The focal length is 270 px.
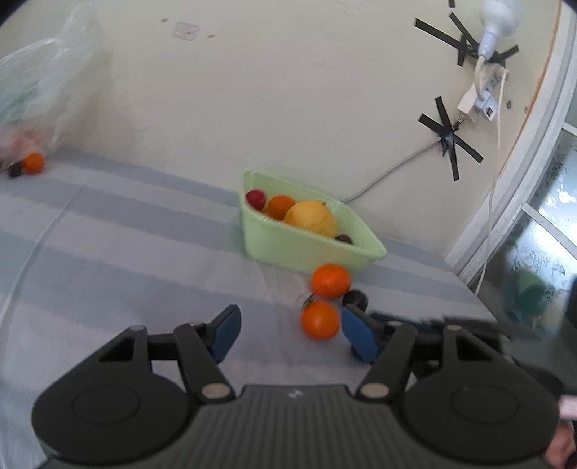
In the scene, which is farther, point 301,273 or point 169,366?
point 301,273

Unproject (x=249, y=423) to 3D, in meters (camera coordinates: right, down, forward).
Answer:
(-0.009, 0.036, 0.046)

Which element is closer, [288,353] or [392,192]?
[288,353]

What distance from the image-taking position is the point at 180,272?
205 mm

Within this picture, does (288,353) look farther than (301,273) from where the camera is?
No

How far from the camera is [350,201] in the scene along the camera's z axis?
47.7 cm

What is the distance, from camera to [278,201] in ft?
1.151

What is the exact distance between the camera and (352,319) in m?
0.127

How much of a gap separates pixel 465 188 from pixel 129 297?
65.2 cm

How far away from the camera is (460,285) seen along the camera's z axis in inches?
19.14

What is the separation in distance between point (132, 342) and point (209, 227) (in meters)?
0.210

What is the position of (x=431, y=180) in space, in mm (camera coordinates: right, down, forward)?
(281, -137, 489)

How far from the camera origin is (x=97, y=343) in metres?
0.120

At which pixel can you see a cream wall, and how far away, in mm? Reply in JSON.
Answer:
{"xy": [289, 90], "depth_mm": 338}

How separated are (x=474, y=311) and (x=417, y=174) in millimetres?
283

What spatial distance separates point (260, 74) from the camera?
31.5 centimetres

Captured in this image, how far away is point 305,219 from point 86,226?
0.744 feet

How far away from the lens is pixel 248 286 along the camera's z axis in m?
0.227
